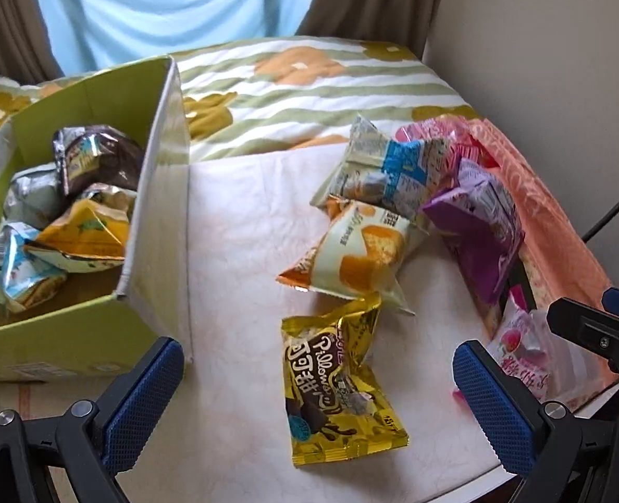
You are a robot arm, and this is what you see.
* **viewer distance to the white table at (237, 255):** 11.5 in.
* **distance camera to the purple packet at (477, 223):** 9.6 in.
* **closer to viewer pixel (371, 139) vs the green box at (153, 223):** The green box at (153, 223).
* **sensor-to-orange-and-white packet at (357, 255) distance:** 9.1 in.
* **distance between the blue-and-white packet at (388, 166) and the green box at (153, 223):** 8.1 in.
* **distance from camera to the flower-patterned quilt at (299, 83):** 33.0 in.
* **depth to the blue-and-white packet at (388, 166):** 11.1 in.
* **estimated depth of pixel (557, 51):** 21.1 in.
